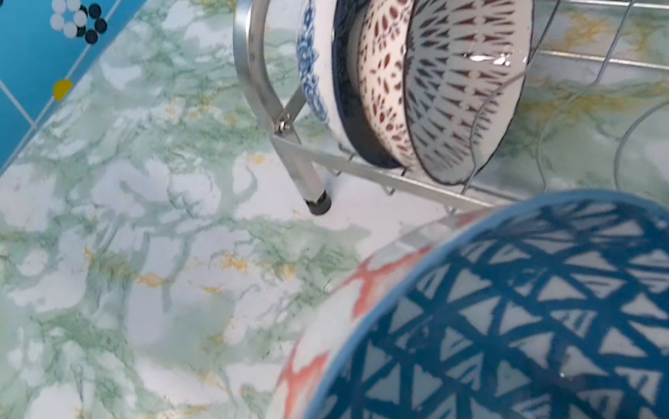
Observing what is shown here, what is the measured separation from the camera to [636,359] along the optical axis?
0.466 ft

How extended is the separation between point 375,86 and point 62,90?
20.52 inches

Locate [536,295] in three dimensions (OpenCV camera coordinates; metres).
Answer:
(0.051, 0.021, 0.144)

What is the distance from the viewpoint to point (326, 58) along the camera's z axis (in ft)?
0.733

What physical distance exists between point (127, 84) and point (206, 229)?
21.3cm

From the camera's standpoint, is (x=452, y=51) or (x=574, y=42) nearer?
(x=452, y=51)

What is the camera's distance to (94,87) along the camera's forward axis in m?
0.506

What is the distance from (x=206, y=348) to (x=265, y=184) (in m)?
0.120

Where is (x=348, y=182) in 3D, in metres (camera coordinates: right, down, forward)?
(0.008, -0.017, 0.359)

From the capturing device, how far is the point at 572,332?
14.6 cm

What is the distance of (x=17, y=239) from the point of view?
0.423 meters

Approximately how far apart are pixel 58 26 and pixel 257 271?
17.19 inches

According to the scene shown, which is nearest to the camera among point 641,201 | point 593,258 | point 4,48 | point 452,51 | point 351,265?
point 641,201

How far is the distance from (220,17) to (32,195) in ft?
0.811

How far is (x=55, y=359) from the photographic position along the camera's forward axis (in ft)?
1.143

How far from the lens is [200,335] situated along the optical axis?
32.8cm

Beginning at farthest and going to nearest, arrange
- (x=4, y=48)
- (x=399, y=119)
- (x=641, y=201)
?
(x=4, y=48)
(x=399, y=119)
(x=641, y=201)

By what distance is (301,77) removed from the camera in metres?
0.246

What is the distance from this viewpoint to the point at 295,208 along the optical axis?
360 millimetres

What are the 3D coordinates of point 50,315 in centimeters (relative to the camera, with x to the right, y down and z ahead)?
(-22.4, 7.8, 36.9)

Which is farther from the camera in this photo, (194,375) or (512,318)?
(194,375)

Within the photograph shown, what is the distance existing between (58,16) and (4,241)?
282 millimetres

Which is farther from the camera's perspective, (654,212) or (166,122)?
(166,122)
